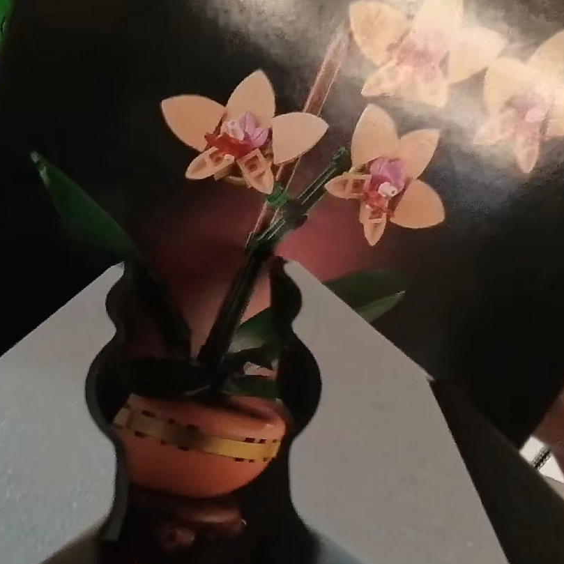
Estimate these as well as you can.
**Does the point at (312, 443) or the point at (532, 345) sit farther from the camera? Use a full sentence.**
Given the point at (312, 443) and the point at (532, 345), the farther one from the lens is the point at (532, 345).

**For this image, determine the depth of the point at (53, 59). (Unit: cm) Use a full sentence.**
The z-distance from the camera to the point at (53, 59) is 12.5 cm.

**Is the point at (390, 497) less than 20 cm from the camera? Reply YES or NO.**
YES

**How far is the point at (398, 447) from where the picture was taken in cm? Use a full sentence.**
Seen from the camera, the point at (398, 447) lies at a depth of 8.2 cm.

